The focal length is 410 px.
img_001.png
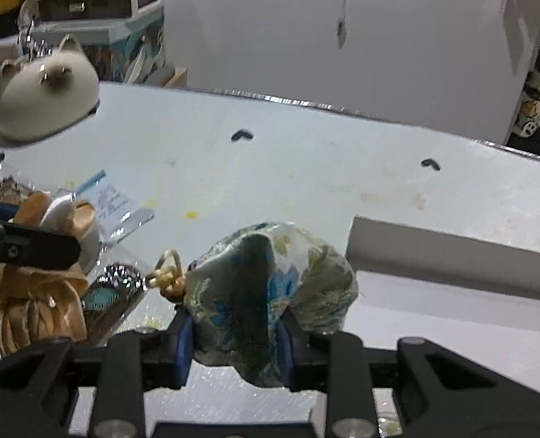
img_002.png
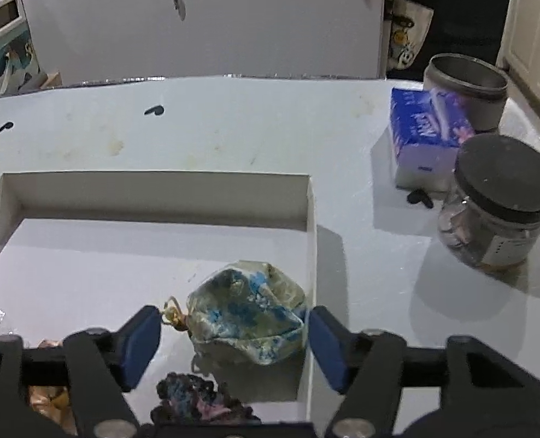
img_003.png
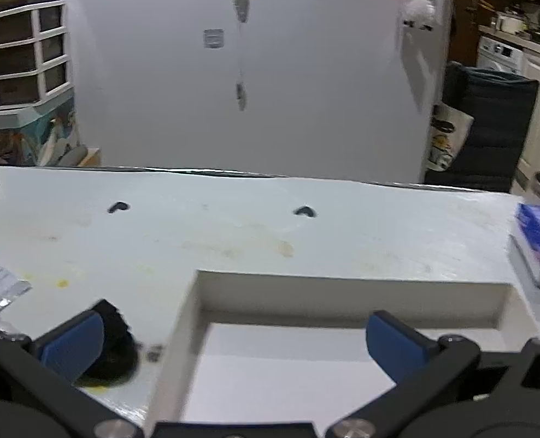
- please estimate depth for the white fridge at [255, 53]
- 1106 millimeters
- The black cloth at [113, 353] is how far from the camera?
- 313 millimeters
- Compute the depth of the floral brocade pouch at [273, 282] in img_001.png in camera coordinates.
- 126 millimeters
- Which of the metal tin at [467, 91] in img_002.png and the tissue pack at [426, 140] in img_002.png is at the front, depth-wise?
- the tissue pack
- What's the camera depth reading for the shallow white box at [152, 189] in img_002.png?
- 358 millimeters
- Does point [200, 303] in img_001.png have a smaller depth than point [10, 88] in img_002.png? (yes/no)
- yes
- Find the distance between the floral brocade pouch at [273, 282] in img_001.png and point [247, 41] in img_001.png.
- 1187 millimeters
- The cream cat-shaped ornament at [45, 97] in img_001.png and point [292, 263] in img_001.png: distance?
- 515 millimeters
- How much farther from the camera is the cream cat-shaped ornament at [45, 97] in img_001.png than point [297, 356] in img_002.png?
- 220 millimeters
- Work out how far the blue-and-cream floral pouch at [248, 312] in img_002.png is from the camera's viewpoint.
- 239 millimeters
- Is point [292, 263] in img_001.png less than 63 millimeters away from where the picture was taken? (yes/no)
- no
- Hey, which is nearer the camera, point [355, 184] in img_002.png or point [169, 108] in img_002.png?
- point [355, 184] in img_002.png
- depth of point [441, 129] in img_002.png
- 364 millimeters
